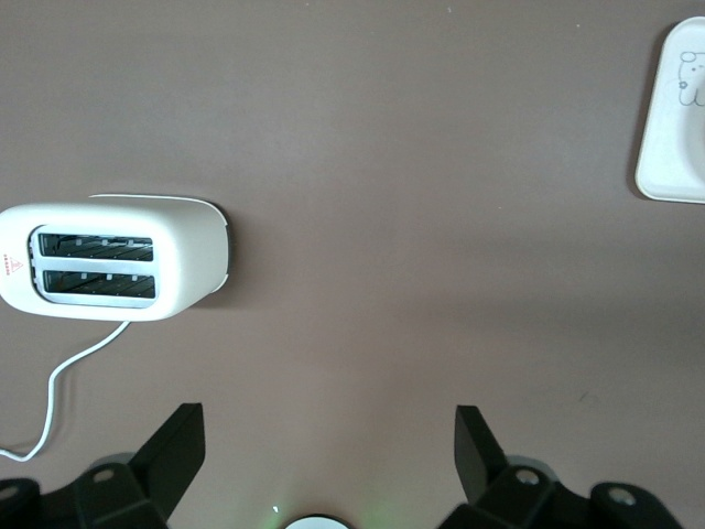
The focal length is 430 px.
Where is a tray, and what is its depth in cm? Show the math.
Location: (671, 133)
Edge pixels: (669, 31), (669, 201)
Size in pixels = 201 − 31 = 170 px
Actual size ≈ 21.2 cm
Distance = focal length × actual size ÷ size in pixels = 430 × 21.2 ÷ 170 = 53.6 cm
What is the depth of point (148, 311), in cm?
47.7
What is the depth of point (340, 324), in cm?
63.4
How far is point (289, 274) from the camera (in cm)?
62.3
